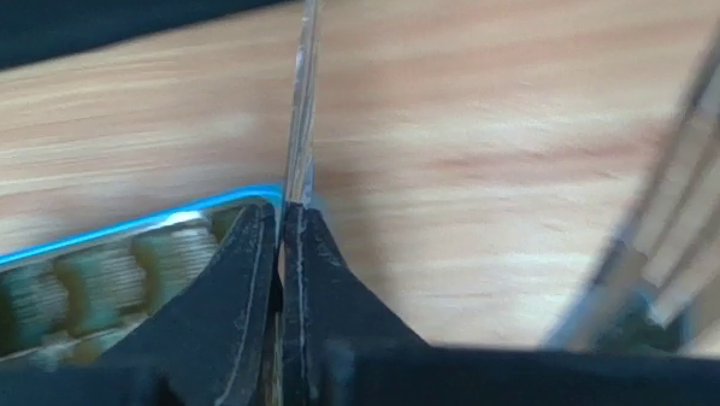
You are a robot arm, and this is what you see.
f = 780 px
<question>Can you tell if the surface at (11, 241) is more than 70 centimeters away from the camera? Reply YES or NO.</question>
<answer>NO.</answer>
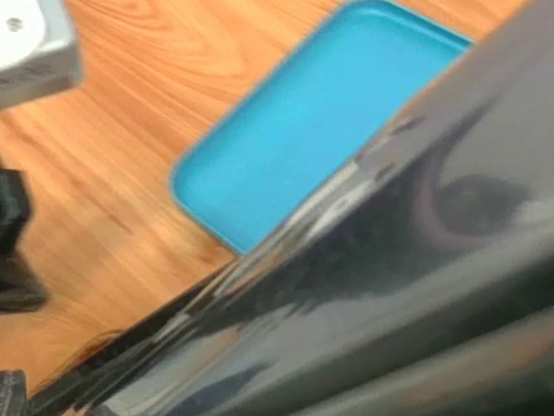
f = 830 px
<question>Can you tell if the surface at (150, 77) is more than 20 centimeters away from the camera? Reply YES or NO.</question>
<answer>YES.</answer>
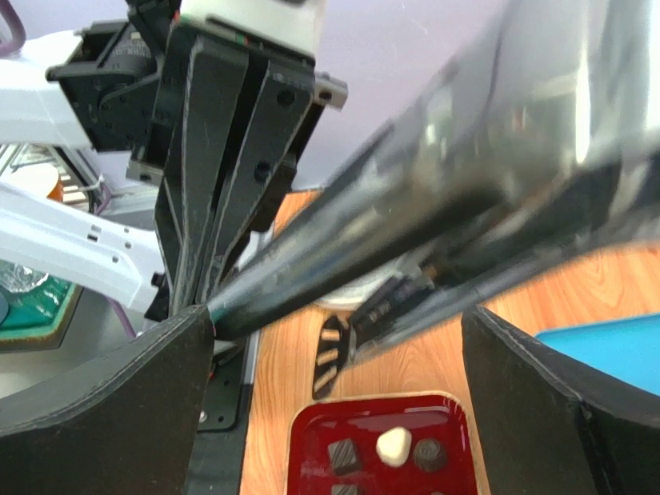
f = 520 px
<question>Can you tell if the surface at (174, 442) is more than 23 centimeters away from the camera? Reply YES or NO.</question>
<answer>NO.</answer>
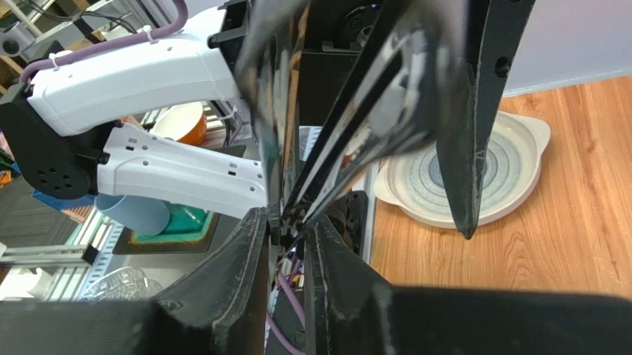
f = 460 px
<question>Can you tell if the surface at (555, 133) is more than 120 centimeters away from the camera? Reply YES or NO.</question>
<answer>NO.</answer>
